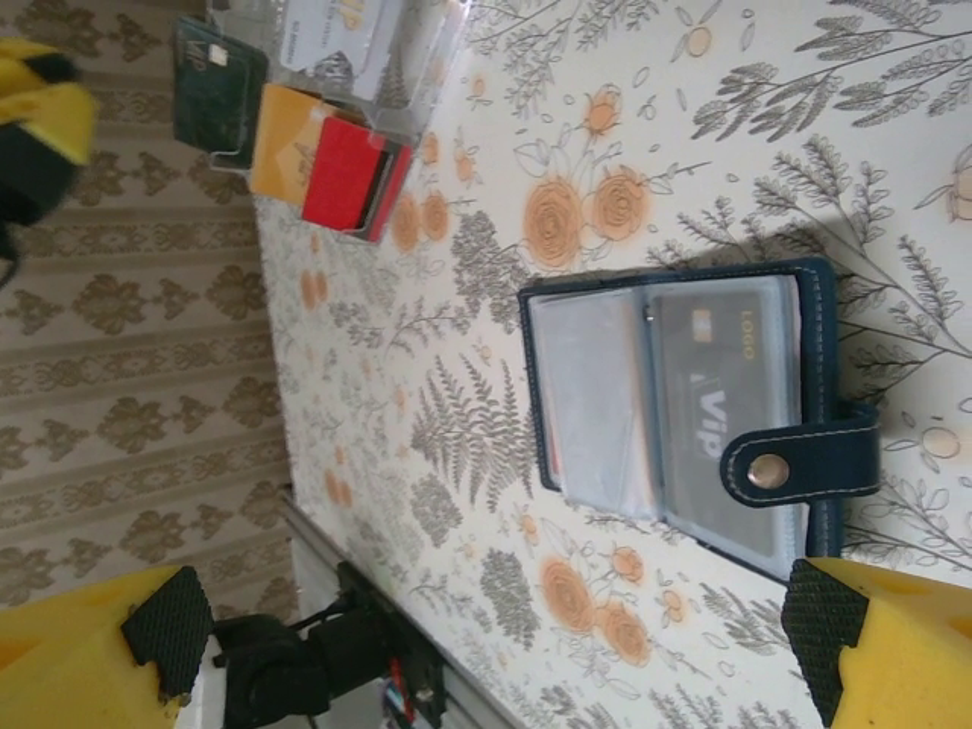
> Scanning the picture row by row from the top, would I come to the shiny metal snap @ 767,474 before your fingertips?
Yes.
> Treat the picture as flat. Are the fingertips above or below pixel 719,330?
Below.
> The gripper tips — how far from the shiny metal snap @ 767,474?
10.1 centimeters.
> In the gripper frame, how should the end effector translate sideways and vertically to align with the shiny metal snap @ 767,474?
Right: 7.5 centimeters, down: 2.4 centimeters.
